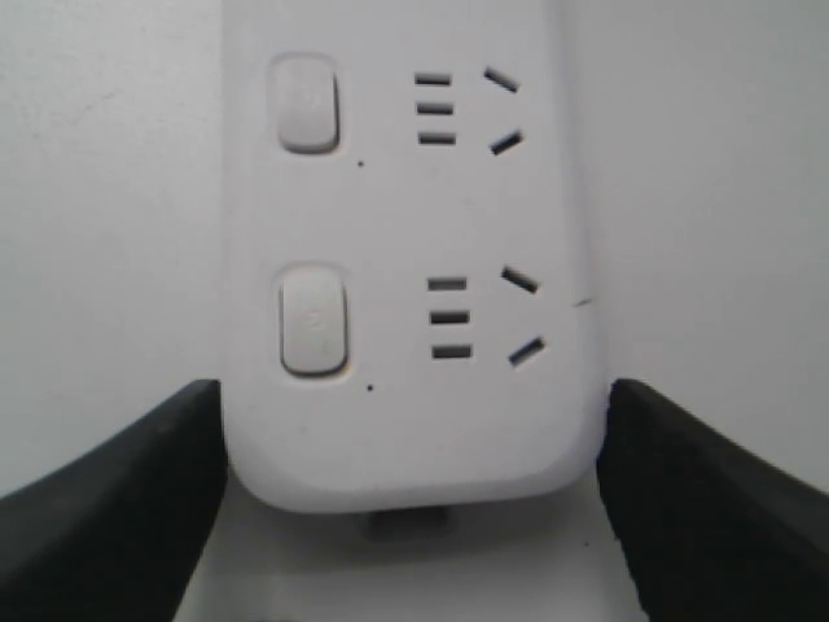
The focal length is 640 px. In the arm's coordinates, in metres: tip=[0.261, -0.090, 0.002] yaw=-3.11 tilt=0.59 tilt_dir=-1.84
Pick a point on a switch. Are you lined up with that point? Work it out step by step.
Switch: at (312, 297)
Going straight down, the gripper lands at: (421, 452)
Error right in the image ~ -0.021 m
Error up in the image ~ 0.027 m
Image right, in the arm's axes = (cos(yaw), sin(yaw)) = (cos(-3.11), sin(-3.11)) = (-1.000, -0.032)
Image up, in the arm's axes = (-sin(yaw), cos(yaw)) = (0.032, -1.000)
Move = error right * image right + error up * image up = -0.021 * (-1.000, -0.032) + 0.027 * (0.032, -1.000) = (0.022, -0.026) m
Goal = tip + move = (0.261, -0.090) + (0.022, -0.026) = (0.283, -0.116) m
Distance to move = sqrt(0.022**2 + (-0.026)**2) = 0.034 m
Lined up (within 0.02 m)? 0.034 >= 0.02, so no
